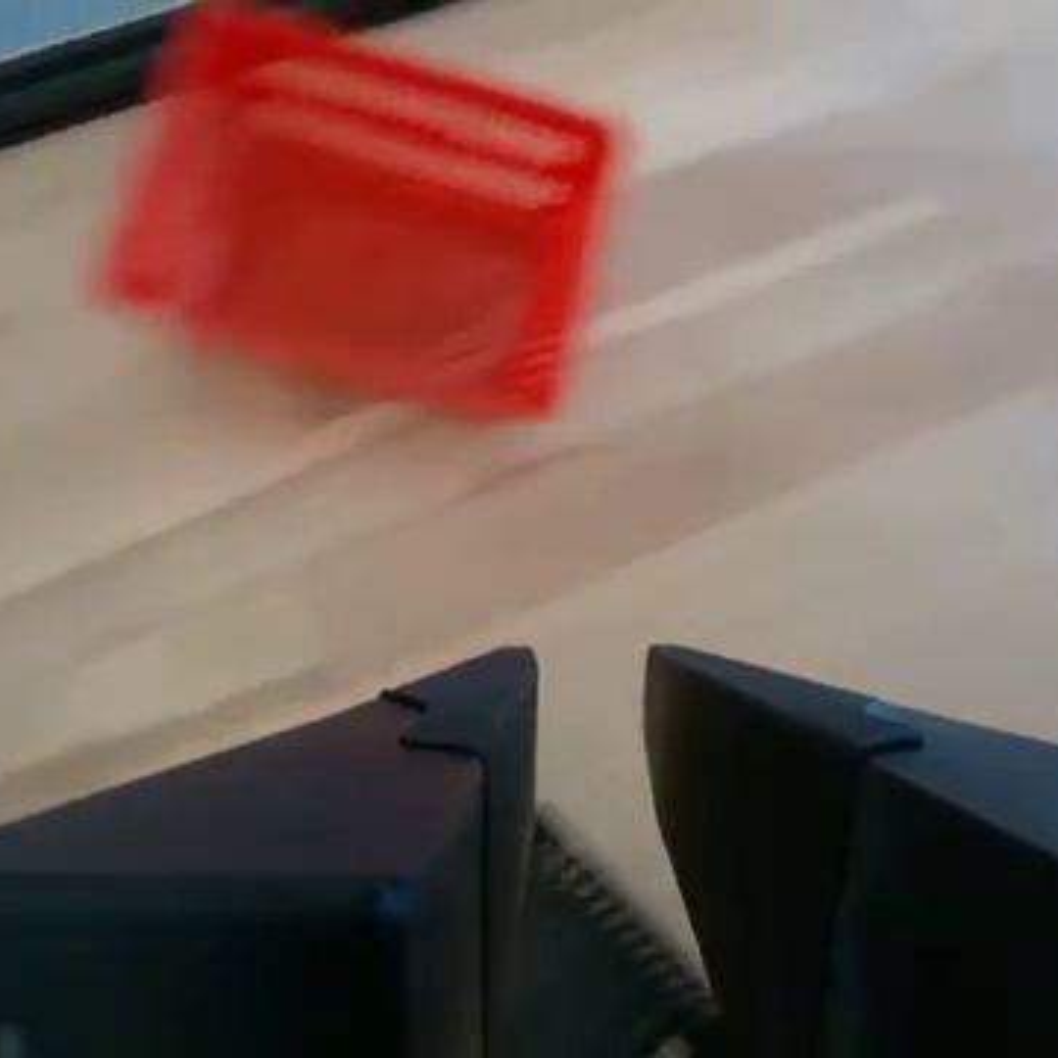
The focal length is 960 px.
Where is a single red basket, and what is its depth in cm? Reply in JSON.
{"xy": [360, 242], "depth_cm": 35.7}
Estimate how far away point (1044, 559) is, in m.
0.374
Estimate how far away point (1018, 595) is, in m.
0.370
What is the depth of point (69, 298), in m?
0.341
